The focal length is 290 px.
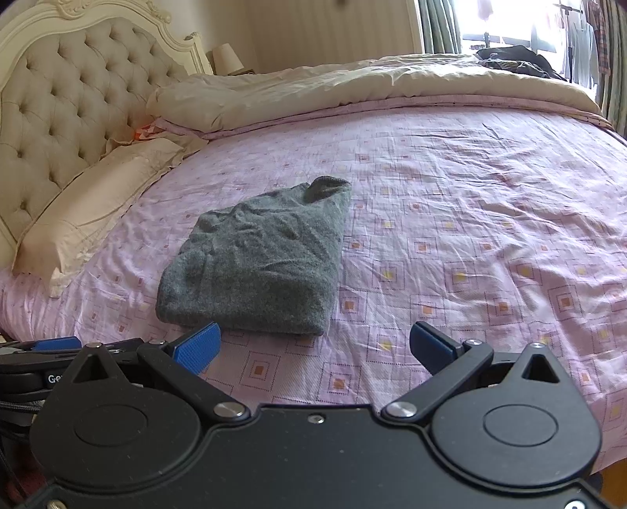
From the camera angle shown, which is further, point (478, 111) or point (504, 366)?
point (478, 111)

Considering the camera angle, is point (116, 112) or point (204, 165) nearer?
point (204, 165)

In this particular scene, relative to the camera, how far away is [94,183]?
64.7 cm

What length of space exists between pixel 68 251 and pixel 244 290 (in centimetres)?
56.2

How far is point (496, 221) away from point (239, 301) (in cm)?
32.2

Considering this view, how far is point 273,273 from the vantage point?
285mm

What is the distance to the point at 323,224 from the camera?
329mm

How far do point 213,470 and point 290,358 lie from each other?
23.3 cm

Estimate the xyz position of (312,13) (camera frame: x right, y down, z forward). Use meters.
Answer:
(-0.037, -1.928, 1.731)

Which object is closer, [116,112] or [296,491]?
[296,491]

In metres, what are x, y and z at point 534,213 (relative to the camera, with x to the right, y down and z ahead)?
(0.295, -0.058, 0.313)

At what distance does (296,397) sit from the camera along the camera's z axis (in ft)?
0.76

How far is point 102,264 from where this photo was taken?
0.47 metres

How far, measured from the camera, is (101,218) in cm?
60.1

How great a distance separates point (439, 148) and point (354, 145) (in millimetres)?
176

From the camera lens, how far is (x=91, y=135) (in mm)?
812

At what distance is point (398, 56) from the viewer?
43.69 inches
